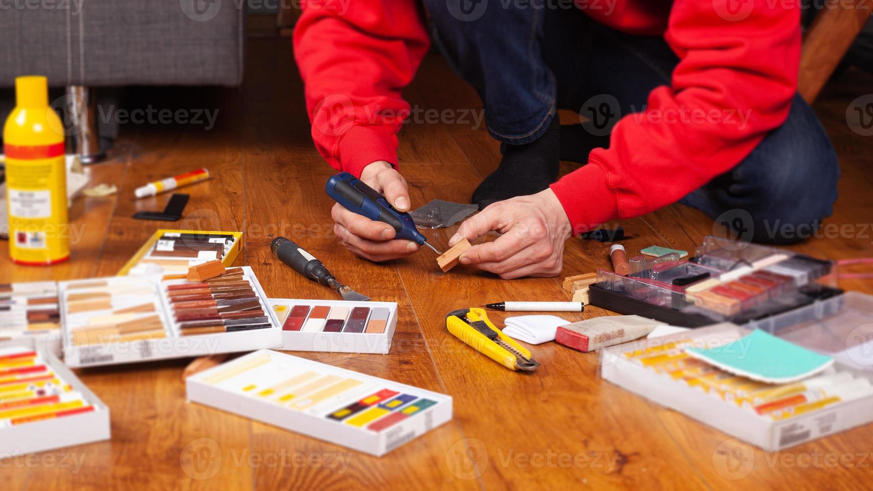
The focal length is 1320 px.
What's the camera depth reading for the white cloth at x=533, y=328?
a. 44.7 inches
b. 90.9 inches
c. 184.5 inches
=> a. 44.7 inches
